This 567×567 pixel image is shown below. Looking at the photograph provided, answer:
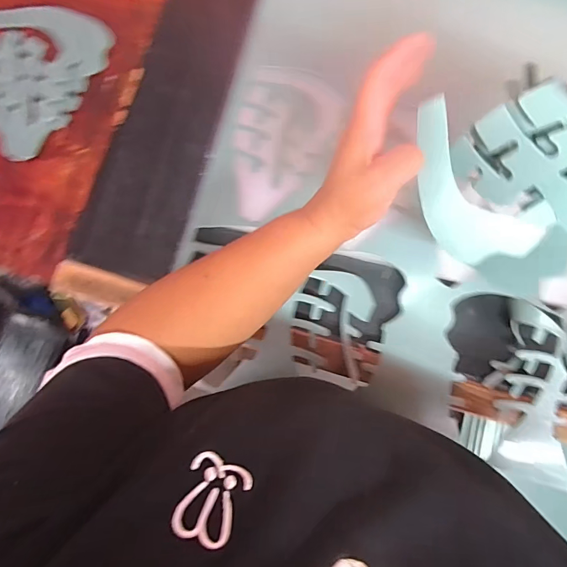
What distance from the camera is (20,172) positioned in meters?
0.487

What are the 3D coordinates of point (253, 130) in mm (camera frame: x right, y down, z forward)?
(-33, -178, 461)

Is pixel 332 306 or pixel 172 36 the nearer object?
pixel 332 306

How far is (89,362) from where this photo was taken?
0.274 meters

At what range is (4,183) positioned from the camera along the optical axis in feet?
1.600

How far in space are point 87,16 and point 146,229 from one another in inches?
11.16

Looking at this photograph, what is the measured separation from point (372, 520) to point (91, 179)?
1.540 ft

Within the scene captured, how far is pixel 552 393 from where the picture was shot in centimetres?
41.9

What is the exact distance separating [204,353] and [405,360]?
0.242 m

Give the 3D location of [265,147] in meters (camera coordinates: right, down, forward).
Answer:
(-0.019, -0.159, 0.461)

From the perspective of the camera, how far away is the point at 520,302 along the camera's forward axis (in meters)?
0.431

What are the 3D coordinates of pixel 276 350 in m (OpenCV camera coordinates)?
(-0.007, 0.074, 0.436)

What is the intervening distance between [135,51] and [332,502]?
1.793 feet

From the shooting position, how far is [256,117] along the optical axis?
46.2 cm

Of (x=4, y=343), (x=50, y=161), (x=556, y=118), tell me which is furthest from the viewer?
(x=4, y=343)

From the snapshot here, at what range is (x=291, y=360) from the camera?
0.433 meters

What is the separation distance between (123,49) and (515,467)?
2.286ft

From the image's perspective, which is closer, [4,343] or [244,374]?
[244,374]

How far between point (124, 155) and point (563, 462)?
621 mm

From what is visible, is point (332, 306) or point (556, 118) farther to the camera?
point (332, 306)

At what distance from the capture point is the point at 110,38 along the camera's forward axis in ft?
1.655

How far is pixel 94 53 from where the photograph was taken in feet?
1.635

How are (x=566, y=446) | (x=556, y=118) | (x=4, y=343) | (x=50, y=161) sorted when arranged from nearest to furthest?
(x=556, y=118)
(x=566, y=446)
(x=50, y=161)
(x=4, y=343)
